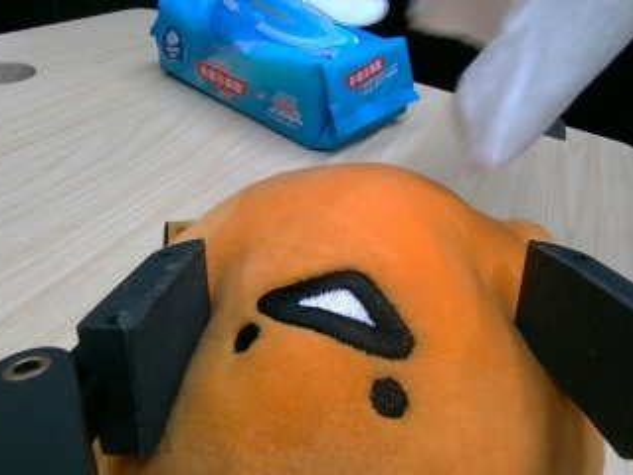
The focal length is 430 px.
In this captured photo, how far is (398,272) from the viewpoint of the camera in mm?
88

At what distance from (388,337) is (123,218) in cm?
19.5

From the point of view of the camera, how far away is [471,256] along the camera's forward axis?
103mm

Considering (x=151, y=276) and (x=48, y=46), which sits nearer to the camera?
(x=151, y=276)

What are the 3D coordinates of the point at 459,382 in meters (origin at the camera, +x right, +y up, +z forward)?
(0.027, -0.027, 0.079)

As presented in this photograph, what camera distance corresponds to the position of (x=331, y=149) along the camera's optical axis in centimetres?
31.9

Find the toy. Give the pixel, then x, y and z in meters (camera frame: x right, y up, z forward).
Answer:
(343, 224), at (0.006, 0.003, 0.095)

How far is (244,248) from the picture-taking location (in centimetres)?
10.0

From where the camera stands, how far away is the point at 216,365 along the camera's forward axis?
0.08 meters

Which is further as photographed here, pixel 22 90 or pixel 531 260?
pixel 22 90

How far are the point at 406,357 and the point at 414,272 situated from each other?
0.02 m

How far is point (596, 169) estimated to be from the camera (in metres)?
0.35

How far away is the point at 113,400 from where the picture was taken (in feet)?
0.22

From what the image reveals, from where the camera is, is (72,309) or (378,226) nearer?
(378,226)

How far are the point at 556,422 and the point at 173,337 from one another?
75 millimetres

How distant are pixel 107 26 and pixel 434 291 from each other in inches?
20.70

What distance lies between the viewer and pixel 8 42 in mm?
411

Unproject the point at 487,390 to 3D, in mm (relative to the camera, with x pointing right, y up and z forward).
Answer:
(32, -29, 80)
